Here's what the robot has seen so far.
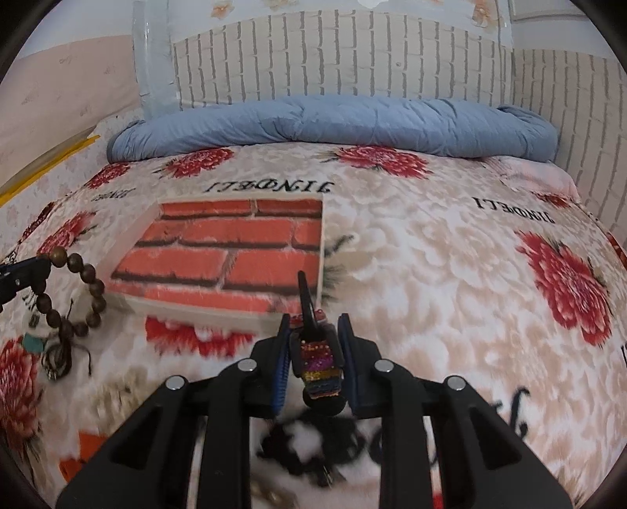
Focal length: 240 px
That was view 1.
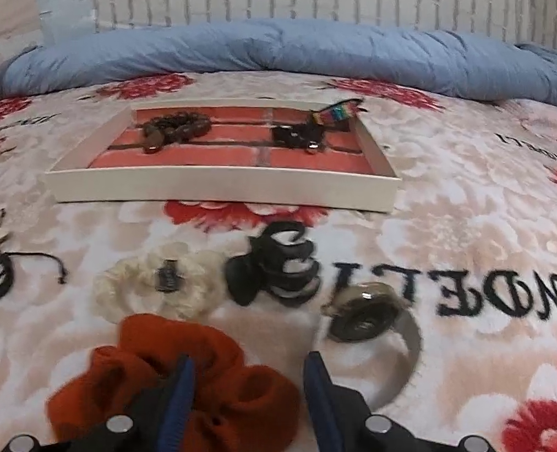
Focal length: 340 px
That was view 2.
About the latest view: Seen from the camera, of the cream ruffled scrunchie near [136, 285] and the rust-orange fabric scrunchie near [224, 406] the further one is the cream ruffled scrunchie.
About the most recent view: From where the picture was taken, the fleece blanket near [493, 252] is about 24.8 cm away.
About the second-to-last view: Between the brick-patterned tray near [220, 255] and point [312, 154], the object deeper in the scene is point [312, 154].
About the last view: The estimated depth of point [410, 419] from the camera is 13.3 cm.
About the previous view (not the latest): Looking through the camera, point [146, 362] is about 19.1 cm away.
